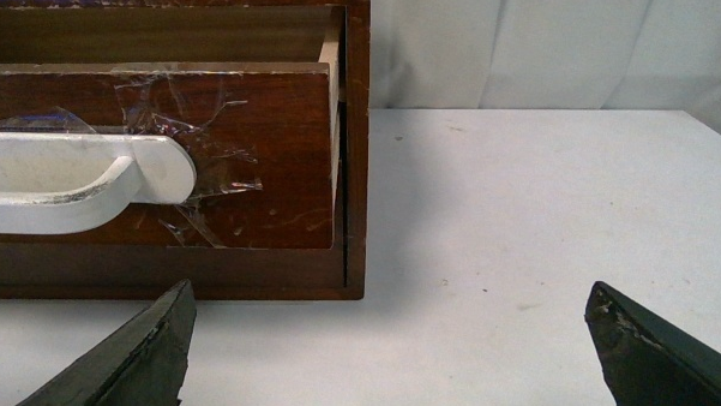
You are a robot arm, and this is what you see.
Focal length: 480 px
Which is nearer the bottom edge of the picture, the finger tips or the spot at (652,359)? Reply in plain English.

The spot at (652,359) is nearer the bottom of the picture than the finger tips.

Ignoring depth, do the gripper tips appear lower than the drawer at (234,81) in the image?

Yes.

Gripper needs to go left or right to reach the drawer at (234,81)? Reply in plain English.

From what I can see, left.

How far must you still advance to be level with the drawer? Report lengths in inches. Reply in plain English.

Still 3.4 in.

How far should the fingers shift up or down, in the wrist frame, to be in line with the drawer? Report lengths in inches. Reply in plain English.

0.7 in up in the wrist view.

